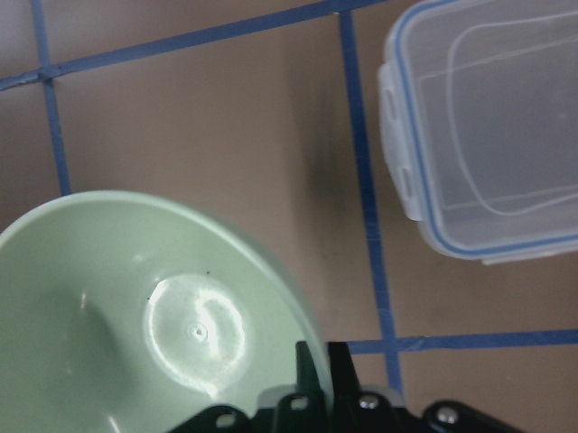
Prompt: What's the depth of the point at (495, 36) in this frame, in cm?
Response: 27 centimetres

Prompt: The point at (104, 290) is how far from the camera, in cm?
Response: 18 centimetres

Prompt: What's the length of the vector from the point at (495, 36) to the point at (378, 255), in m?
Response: 0.16 metres

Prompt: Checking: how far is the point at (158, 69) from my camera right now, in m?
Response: 0.32 metres

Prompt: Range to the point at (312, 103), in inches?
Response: 12 inches

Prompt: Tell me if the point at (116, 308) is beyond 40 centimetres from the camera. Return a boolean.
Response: False

